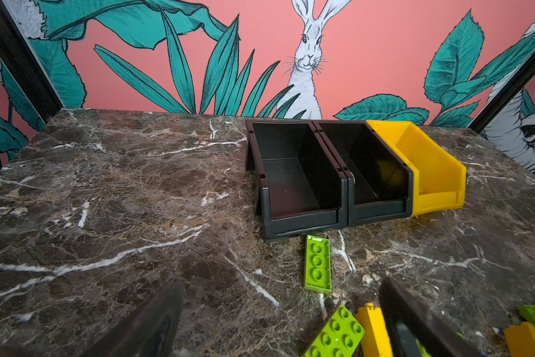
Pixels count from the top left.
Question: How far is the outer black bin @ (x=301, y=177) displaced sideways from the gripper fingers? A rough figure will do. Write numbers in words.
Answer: Right by two inches.

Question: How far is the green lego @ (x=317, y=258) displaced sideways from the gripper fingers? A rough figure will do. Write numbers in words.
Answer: Right by two inches.

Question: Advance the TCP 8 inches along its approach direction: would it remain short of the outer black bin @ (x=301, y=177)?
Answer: Yep.

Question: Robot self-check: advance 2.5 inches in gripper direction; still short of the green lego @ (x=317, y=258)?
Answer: Yep.

